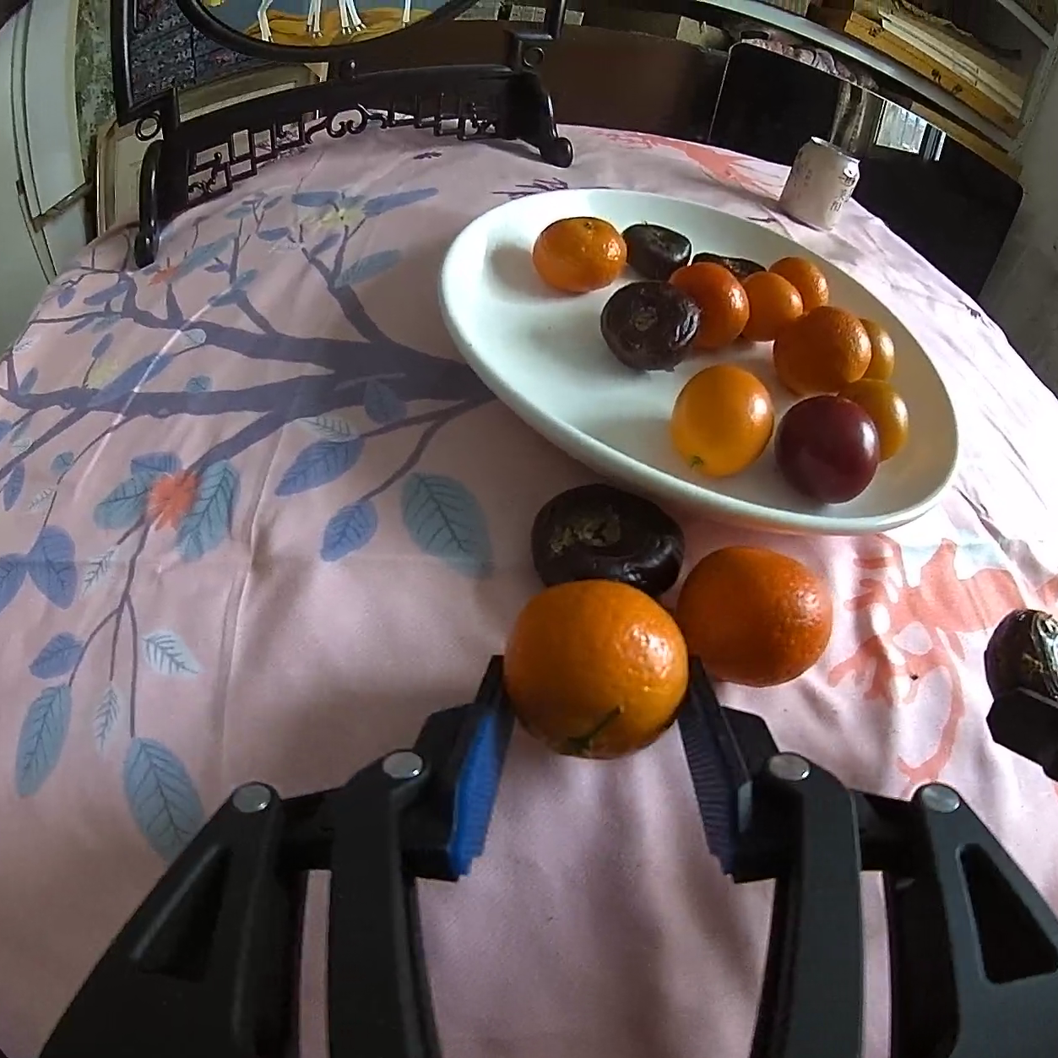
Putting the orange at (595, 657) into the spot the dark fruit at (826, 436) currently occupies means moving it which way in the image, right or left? right
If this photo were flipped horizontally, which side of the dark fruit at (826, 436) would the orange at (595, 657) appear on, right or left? right
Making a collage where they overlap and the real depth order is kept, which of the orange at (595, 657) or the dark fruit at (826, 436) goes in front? the orange
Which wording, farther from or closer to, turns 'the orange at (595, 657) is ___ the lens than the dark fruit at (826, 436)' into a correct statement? closer to
